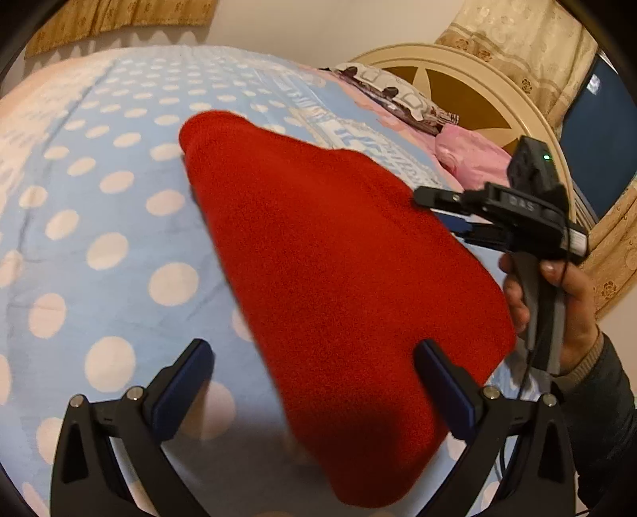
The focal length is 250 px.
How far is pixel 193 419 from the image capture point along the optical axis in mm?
89

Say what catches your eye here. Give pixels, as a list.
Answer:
- polka-dot bed (100, 223)

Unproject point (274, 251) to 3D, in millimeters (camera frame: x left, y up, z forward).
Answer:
(18, 10, 117)

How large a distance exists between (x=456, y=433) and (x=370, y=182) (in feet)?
0.654

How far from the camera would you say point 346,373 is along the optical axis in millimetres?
94

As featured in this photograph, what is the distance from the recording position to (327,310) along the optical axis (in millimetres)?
106

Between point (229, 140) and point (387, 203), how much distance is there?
0.450 ft

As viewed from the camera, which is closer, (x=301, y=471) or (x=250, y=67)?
(x=301, y=471)

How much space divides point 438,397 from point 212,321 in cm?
11.4

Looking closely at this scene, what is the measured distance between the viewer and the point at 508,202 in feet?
0.409

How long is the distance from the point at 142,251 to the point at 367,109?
0.745m

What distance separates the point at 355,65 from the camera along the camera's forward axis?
87.5 centimetres

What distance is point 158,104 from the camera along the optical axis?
0.223m

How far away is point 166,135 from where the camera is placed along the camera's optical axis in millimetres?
193

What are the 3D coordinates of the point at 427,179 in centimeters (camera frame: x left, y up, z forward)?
(-23.3, 18.3, 42.5)

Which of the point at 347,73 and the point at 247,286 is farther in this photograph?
the point at 347,73

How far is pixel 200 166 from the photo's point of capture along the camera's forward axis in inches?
5.71

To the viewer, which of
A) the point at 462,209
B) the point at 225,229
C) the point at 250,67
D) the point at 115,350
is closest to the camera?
the point at 115,350
